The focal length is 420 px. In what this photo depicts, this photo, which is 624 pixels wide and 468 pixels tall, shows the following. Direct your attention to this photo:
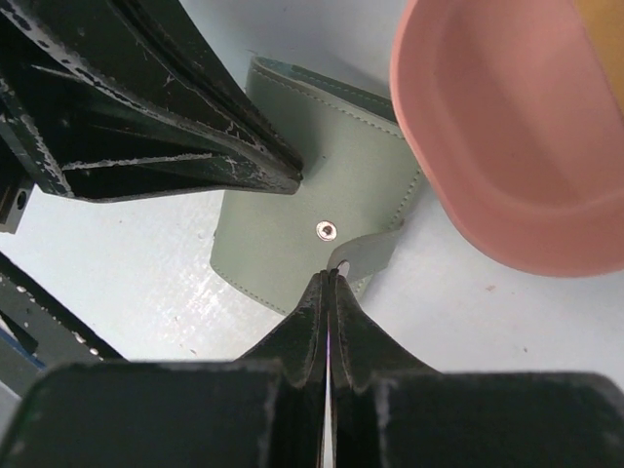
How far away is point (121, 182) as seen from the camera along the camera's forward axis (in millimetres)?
150

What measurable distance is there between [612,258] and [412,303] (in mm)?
92

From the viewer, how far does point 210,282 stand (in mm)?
239

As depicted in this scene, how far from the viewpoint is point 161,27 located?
11.1 centimetres

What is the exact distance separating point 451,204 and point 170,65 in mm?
90

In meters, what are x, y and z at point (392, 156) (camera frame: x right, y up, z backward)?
(0.030, 0.029, -0.155)

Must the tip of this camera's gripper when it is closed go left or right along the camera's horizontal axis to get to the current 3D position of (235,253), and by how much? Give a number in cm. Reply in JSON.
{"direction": "left", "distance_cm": 4.2}

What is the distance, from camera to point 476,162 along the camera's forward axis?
0.157 metres

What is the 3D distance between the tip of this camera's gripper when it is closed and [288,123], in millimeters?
64

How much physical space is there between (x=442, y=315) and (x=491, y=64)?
0.362 feet

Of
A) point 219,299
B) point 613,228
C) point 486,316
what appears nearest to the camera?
point 613,228

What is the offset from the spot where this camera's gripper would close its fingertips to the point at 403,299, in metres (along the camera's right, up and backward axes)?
(0.037, -0.014, -0.049)

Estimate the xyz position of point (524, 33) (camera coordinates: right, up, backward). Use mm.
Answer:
(71, 67, -135)

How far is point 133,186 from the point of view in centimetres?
15.2

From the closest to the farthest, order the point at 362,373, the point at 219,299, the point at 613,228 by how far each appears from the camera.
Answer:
the point at 362,373 → the point at 613,228 → the point at 219,299

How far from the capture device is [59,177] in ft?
0.430

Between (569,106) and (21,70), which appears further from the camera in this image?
(569,106)

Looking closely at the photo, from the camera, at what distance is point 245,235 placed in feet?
0.642

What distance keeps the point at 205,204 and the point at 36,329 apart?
0.652 feet

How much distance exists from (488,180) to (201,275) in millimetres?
159

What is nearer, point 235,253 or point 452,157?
point 452,157

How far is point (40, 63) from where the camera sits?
0.317ft

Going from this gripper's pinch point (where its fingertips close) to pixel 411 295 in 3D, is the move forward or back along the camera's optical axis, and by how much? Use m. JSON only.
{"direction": "forward", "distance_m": 0.047}

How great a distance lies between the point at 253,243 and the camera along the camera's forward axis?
0.640ft

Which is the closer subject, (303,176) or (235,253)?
(303,176)

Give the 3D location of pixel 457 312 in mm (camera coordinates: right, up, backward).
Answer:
(68, -36, -191)

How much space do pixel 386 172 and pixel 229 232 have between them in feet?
0.269
